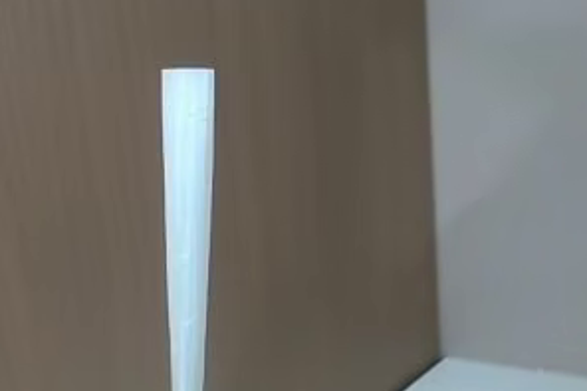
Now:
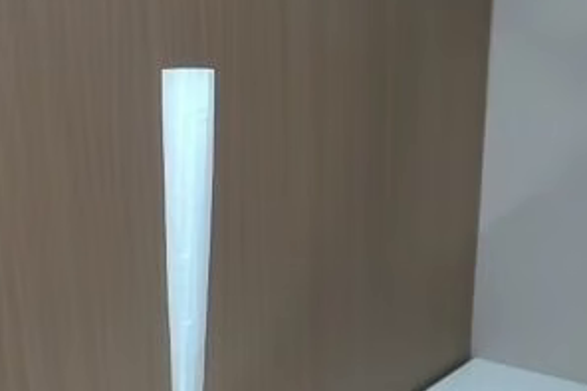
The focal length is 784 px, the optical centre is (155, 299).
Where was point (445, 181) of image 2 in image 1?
[398, 184]
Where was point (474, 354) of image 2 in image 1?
[445, 353]
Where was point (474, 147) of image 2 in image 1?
[425, 148]
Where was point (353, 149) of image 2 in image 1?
[302, 160]
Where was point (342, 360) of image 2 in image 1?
[312, 371]
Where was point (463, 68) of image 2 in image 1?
[405, 71]
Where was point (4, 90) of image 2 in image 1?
out of view
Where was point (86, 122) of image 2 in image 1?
[24, 154]
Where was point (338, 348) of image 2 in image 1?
[306, 359]
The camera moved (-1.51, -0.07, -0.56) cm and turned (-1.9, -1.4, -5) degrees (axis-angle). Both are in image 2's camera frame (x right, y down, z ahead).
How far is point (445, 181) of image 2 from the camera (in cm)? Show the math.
In image 1: (398, 184)
Lens distortion: small
With the camera's turn undone = (398, 184) rotated by (1.9, 1.4, 5) degrees = (431, 179)
Disparity in x = 431 - 445 = -14 px
Pixels from centre = 431 - 155 = 276 px
Depth = (focal length * move right - pixels from centre * move ahead) / disparity = (784 * (-1.51) - 276 * (-0.56)) / (-14) = (-1183.84 - (-154.56)) / (-14) = -1029.28 / (-14) = 73.5 cm
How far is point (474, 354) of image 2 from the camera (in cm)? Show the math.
In image 1: (445, 353)
Lens distortion: small
With the camera's turn undone = (445, 353) rotated by (1.9, 1.4, 5) degrees = (462, 353)
Disparity in x = 462 - 474 = -12 px
Pixels from centre = 462 - 155 = 307 px
Depth = (focal length * move right - pixels from centre * move ahead) / disparity = (784 * (-1.51) - 307 * (-0.56)) / (-12) = (-1183.84 - (-171.92)) / (-12) = -1011.92 / (-12) = 84.3 cm
